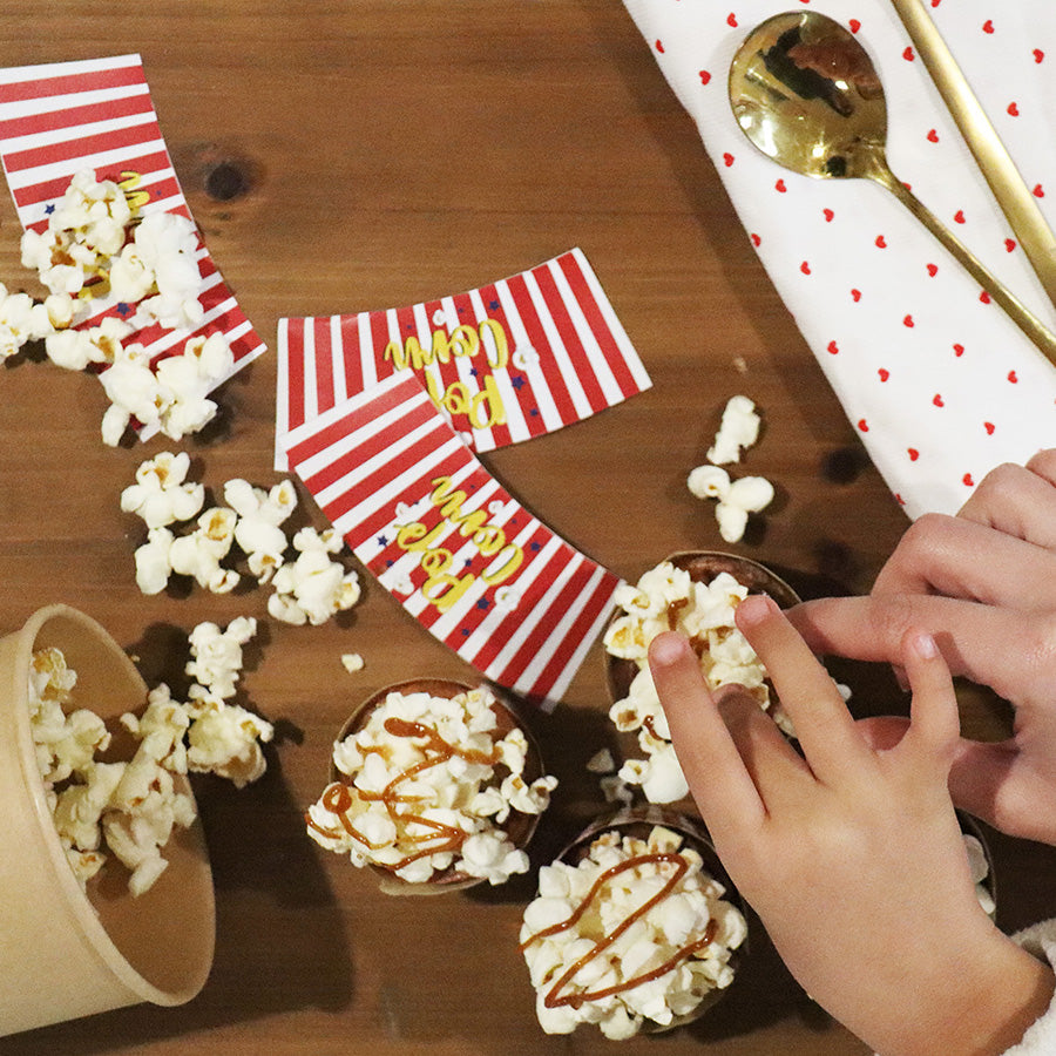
the red and white striped wrapper at (x=473, y=354) measured length:
10.9 cm
the chocolate cup at (x=691, y=839) width, estimated:
6.0 cm
the chocolate cup filled with popcorn at (x=712, y=640) width:
7.1 cm
the popcorn cup at (x=513, y=821) aperture needed:
6.2 cm
lens-to-chocolate cup at (x=691, y=839) distance:
42.1 cm
depth reading for the popcorn cup at (x=513, y=821):
42.7 cm
